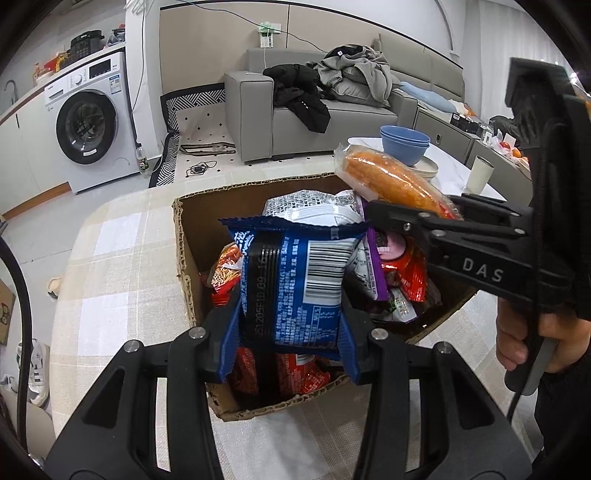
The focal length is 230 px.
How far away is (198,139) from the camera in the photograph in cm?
195.6

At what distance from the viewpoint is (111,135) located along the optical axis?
1114mm

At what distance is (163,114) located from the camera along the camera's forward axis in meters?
1.674

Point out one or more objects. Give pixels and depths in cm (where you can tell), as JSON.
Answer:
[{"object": "blue pack", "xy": [296, 281], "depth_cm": 10.1}, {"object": "silver bag", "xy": [314, 211]}, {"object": "checked cloth", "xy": [122, 266], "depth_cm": 28.1}, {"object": "box", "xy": [185, 259], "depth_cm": 14.6}, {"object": "white cup", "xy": [478, 174], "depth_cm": 68.8}, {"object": "purple wrapper", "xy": [377, 266], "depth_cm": 15.0}]

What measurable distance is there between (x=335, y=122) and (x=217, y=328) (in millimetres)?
1722

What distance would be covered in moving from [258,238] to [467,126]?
5.493 ft

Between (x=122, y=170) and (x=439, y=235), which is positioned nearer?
(x=439, y=235)

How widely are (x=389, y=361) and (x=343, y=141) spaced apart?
1815 millimetres

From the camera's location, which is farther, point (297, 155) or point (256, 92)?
point (297, 155)

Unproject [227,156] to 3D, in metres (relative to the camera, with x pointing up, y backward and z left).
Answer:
(0.682, -1.817, 0.538)

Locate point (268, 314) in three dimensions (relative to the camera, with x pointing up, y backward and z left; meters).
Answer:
(-0.037, -0.103, 0.010)

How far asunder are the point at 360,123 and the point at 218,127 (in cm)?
131.6

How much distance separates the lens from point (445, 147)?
1.233m

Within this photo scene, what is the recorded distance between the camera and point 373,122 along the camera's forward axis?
1633mm

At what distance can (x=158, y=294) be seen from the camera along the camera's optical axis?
10.16 inches

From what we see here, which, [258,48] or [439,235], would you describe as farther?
[258,48]

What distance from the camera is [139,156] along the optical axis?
137.8 centimetres

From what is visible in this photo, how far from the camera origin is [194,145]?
1.966 metres
